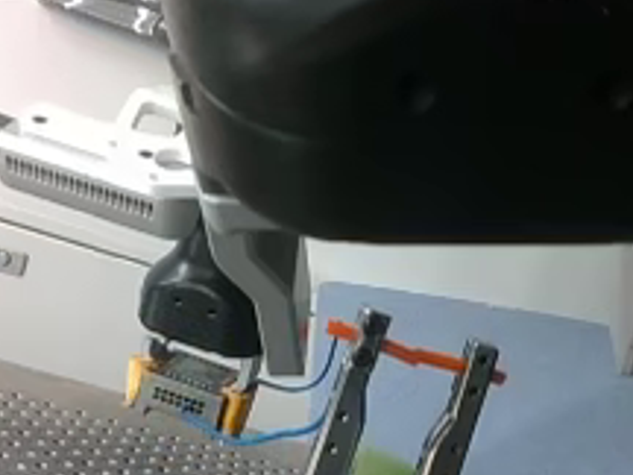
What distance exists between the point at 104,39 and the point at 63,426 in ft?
2.72

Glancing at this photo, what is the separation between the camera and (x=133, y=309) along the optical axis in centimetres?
108.1

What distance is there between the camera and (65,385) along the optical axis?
62.8 cm

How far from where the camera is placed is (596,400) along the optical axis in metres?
0.91

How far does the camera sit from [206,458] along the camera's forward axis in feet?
1.85

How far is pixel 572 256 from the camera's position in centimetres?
125.3

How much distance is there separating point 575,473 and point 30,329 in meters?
0.66

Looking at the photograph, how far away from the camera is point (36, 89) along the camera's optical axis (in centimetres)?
126.1

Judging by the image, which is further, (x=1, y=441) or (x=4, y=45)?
(x=4, y=45)

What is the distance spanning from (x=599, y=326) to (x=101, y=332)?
2.050 ft

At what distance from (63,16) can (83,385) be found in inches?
29.96

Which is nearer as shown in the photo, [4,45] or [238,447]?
[238,447]

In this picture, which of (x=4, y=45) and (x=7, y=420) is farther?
(x=4, y=45)

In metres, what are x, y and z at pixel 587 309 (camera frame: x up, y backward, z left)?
(-0.103, -1.260, -0.393)

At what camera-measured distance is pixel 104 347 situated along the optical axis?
1.08 metres

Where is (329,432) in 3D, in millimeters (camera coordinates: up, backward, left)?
(-41, -183, -3)

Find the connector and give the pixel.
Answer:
(186, 382)

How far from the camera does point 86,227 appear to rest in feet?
3.57
